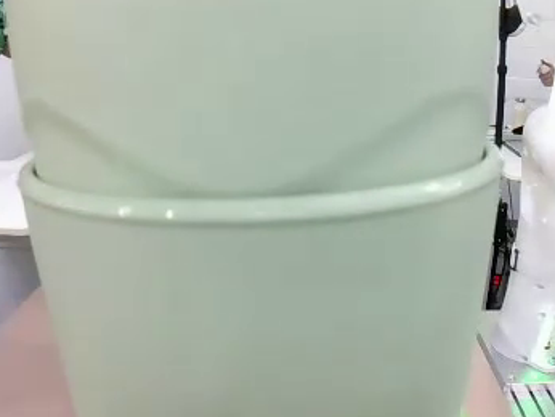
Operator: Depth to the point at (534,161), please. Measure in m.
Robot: 0.806
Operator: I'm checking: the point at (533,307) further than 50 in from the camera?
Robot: No
